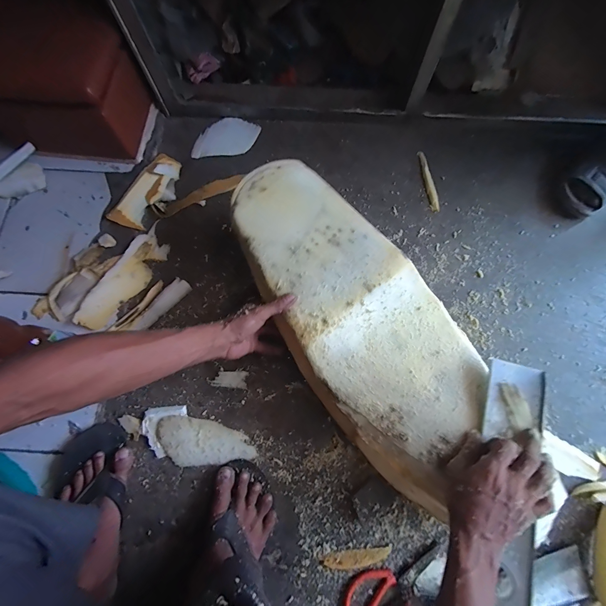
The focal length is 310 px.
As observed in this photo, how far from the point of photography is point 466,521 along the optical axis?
0.368 meters

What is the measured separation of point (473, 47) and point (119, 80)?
0.757 metres

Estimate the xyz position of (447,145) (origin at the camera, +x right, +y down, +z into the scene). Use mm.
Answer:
(345, -374, 729)

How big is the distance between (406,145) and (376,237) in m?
0.353

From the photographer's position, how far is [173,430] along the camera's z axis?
565 millimetres

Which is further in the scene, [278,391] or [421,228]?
[421,228]

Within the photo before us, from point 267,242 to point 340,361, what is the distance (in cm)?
22.9

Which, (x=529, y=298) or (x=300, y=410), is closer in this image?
(x=300, y=410)

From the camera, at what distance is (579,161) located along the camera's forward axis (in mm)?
675

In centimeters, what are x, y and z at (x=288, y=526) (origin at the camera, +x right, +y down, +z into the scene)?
(-2.6, 39.0, 53.6)

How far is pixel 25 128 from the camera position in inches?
24.62

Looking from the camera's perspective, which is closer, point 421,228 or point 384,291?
point 384,291

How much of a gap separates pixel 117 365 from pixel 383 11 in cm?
82.9

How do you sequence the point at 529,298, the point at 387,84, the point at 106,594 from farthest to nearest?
1. the point at 387,84
2. the point at 529,298
3. the point at 106,594

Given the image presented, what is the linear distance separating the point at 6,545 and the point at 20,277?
1.662 ft

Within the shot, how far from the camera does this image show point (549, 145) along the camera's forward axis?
0.709 metres

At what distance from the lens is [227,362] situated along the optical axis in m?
0.607

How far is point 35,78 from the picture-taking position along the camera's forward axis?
686 millimetres

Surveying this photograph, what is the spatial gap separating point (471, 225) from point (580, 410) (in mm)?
421

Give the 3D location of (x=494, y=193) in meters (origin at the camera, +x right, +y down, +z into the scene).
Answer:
(0.442, -0.252, 0.706)

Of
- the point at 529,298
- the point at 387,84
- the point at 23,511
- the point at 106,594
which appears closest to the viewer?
the point at 23,511

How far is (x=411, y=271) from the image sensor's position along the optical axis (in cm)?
51.9

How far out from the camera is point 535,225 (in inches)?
27.04
